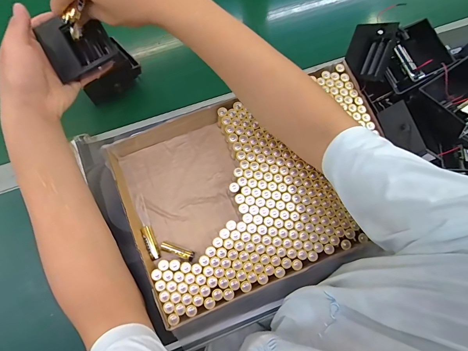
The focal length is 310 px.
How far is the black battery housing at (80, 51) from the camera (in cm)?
38.9
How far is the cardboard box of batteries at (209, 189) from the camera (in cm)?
44.4
